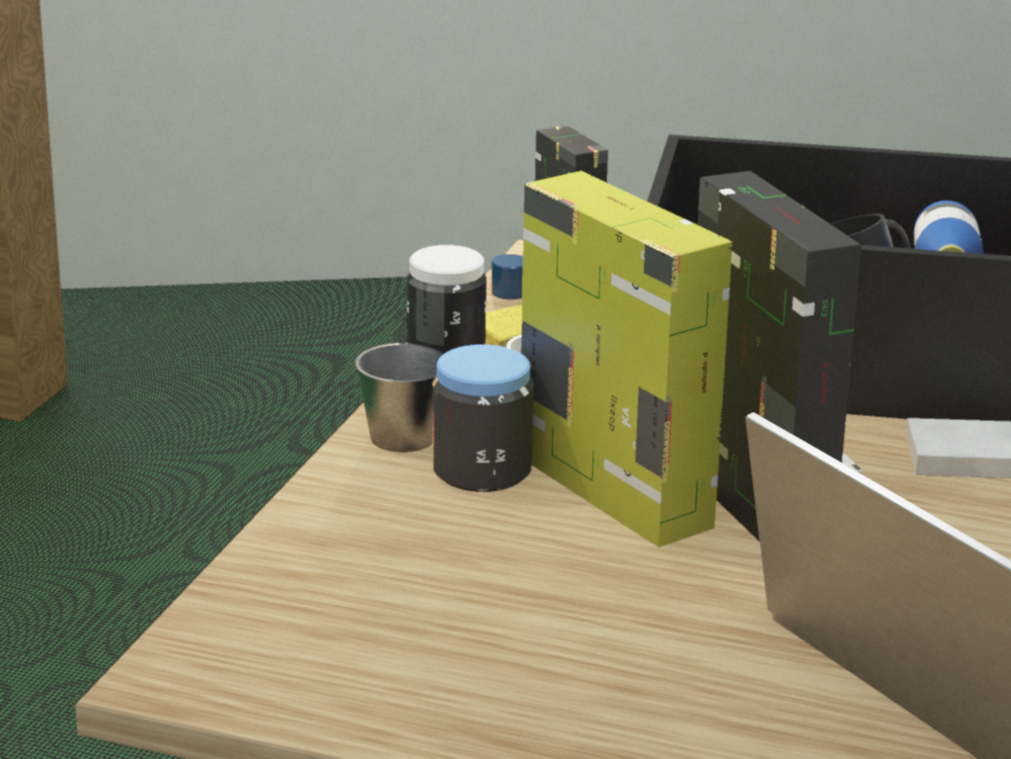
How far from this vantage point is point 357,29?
4.60 m

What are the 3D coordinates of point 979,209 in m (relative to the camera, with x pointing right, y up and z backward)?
(0.498, 0.179, -2.329)

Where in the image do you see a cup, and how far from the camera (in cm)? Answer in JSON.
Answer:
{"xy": [399, 394], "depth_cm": 201.1}

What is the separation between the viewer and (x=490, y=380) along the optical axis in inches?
76.07

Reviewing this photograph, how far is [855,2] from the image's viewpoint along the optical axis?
4723mm

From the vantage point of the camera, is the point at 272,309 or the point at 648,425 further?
the point at 272,309

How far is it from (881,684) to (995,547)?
10.76 inches

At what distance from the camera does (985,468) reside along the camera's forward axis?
2.01 m

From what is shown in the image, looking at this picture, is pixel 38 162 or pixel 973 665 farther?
pixel 38 162

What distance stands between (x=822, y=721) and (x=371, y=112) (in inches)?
125.25

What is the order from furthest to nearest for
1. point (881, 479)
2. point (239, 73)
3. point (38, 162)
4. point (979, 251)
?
point (239, 73), point (38, 162), point (979, 251), point (881, 479)

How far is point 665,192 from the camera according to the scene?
2.25m

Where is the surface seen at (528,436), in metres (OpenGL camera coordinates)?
(0.021, -0.051, -1.977)

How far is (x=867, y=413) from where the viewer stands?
2.13m

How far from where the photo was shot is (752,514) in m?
1.90

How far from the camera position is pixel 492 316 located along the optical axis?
7.470 ft

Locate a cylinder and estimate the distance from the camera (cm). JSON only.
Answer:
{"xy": [506, 277], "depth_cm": 237.2}

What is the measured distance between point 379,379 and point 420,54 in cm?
272.2

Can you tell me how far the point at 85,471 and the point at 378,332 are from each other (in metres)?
0.81
